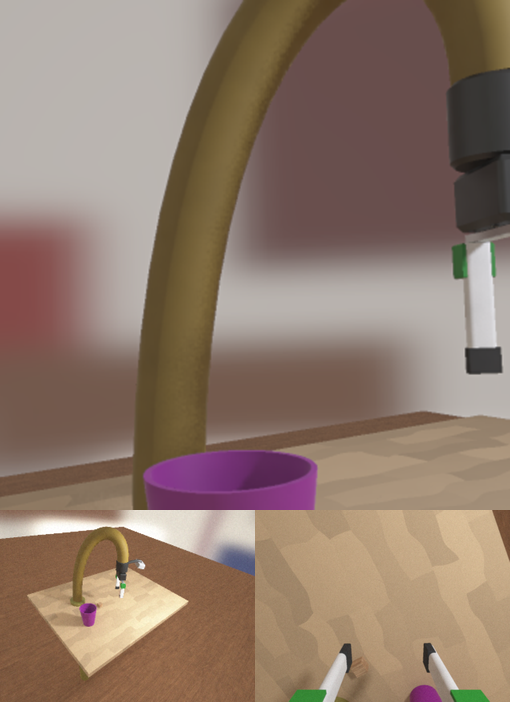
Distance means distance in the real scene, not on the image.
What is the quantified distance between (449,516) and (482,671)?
290 mm

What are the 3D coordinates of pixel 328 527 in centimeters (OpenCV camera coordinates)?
(-8.7, -12.7, 26.0)

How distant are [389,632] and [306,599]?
163 mm

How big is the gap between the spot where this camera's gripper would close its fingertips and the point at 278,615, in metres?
0.239

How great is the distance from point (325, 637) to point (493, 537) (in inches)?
13.19

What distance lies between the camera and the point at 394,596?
28.5 cm

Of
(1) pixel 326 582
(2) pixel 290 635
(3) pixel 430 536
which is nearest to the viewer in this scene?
(3) pixel 430 536

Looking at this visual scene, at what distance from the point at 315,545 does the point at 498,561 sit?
1.001 ft

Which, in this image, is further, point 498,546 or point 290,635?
point 290,635

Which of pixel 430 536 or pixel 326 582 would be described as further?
pixel 326 582

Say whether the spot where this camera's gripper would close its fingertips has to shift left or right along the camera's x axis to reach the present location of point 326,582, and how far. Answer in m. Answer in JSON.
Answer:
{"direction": "left", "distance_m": 0.103}

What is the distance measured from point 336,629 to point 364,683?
0.129 meters

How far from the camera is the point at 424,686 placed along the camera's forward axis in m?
0.323

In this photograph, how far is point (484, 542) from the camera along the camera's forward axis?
10.24 inches

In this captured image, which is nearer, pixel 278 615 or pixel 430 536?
pixel 430 536

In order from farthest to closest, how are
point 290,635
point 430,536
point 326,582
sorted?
1. point 290,635
2. point 326,582
3. point 430,536

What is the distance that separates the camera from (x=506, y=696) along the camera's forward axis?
1.081 ft

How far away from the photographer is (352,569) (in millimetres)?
275

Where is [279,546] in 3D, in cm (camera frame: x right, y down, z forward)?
(-17.3, -9.9, 27.0)

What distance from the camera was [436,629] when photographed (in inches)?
11.74

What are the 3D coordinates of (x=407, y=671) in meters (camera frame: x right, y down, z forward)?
(0.050, 0.129, 0.321)

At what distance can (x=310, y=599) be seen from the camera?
11.43 inches

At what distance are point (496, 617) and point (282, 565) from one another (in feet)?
1.279

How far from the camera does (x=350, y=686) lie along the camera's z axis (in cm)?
33.3

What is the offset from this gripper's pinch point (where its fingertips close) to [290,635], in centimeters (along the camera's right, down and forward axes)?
(-18.1, 0.7, 13.8)

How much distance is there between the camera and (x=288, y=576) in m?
0.281
